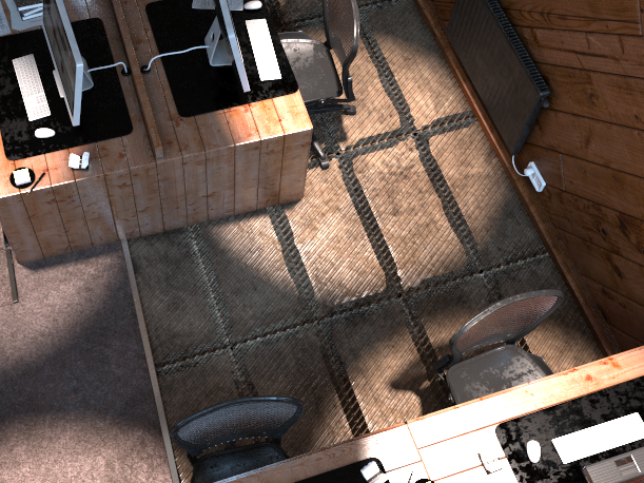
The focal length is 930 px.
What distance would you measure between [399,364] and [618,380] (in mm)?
1205

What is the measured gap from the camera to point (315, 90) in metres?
5.52

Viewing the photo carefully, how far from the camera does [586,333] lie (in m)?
5.45

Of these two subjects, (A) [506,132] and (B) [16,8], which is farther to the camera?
(A) [506,132]

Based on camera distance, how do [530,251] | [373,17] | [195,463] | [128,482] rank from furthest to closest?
[373,17], [530,251], [128,482], [195,463]

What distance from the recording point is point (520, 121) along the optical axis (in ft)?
18.1

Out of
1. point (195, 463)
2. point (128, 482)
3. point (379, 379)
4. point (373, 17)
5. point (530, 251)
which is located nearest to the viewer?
point (195, 463)

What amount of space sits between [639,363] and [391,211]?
175 cm

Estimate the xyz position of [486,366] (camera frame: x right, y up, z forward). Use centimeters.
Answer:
(83, -63, 480)

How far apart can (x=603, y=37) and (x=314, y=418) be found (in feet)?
7.98

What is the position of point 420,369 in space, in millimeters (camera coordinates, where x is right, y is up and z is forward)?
(541, -711, 5249)

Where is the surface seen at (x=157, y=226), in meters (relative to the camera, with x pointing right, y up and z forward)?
(-0.97, 0.09, 5.43)

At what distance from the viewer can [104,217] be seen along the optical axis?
17.0ft

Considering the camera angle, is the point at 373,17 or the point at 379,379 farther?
the point at 373,17

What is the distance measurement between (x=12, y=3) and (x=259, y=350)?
2.46m

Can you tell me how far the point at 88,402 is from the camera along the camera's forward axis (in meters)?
4.97

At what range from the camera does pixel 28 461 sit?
15.7 ft

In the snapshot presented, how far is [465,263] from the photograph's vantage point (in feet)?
18.4

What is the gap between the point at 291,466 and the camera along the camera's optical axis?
4.17 meters

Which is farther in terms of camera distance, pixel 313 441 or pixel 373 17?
pixel 373 17

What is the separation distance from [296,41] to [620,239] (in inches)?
85.8

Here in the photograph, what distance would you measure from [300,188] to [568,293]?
167cm

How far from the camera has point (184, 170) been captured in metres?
5.01
